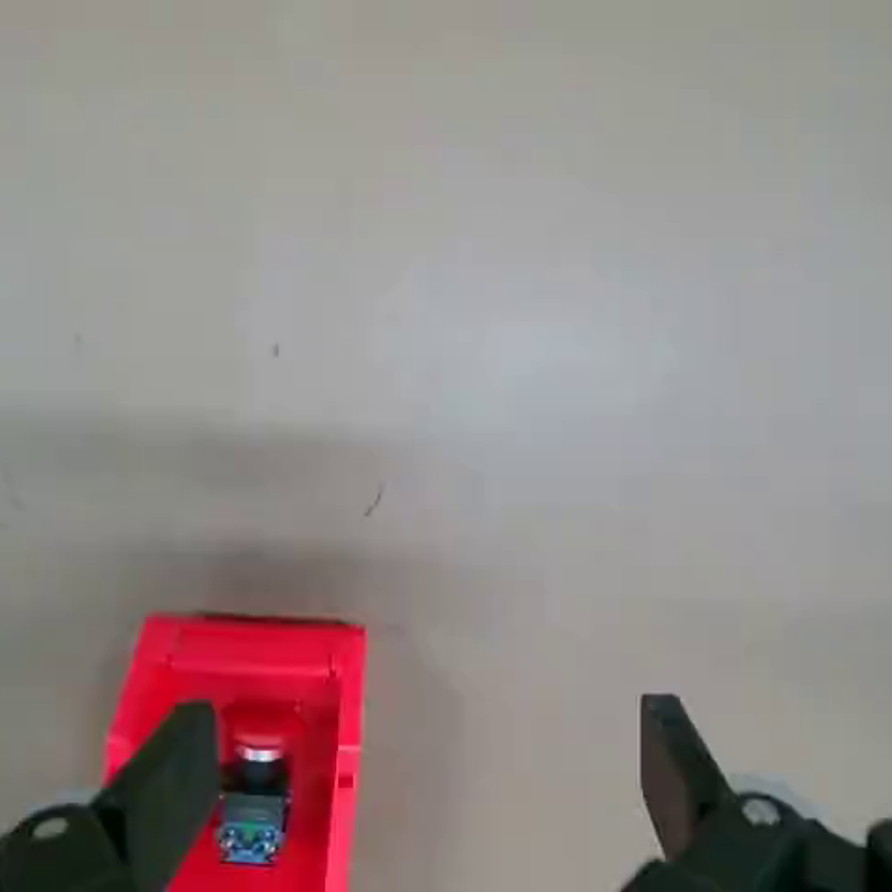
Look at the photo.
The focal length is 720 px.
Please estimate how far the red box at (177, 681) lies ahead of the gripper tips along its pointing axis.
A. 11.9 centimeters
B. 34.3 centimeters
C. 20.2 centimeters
C
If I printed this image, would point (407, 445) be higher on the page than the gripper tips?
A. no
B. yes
B
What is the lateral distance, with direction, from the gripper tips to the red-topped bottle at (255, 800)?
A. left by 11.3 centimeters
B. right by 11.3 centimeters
A
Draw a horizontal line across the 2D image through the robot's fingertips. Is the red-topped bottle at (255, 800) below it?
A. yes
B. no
A
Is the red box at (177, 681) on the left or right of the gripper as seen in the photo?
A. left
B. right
A
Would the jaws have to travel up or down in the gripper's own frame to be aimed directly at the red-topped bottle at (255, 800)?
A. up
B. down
B
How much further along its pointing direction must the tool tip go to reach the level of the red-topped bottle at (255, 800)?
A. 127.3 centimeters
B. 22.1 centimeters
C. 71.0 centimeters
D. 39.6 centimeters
B
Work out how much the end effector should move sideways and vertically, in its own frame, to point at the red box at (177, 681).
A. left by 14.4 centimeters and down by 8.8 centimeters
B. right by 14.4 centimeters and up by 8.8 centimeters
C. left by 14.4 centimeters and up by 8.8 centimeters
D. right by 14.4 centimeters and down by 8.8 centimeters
A
